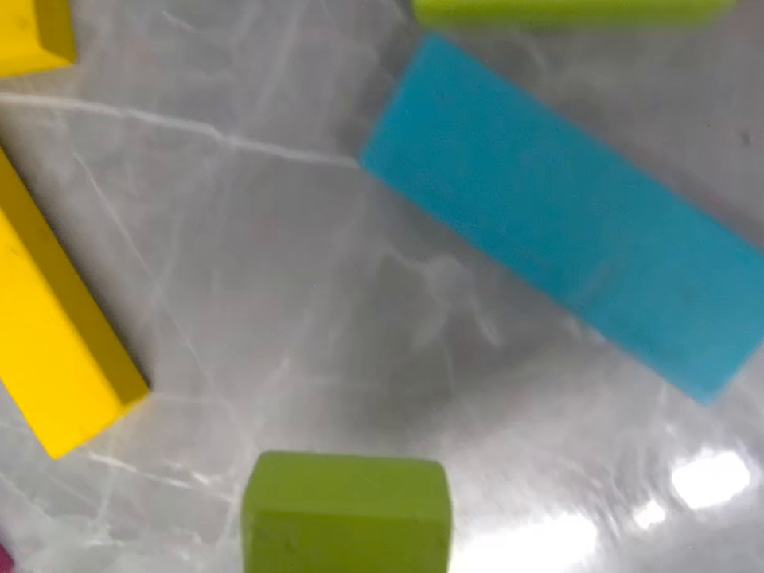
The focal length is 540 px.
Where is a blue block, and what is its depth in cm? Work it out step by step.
Position in the image: (640, 263)
Edge pixels: (396, 97), (758, 345)
Size in pixels = sqrt((758 - 396)^2 + (345 - 97)^2) = 439 px
Physical size: about 8.7 cm
Depth = focal length * physical size / size in pixels = 540 * 8.7 / 439 = 10.7 cm
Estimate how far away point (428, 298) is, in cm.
13.4
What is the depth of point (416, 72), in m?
0.113
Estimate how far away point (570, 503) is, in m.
0.136
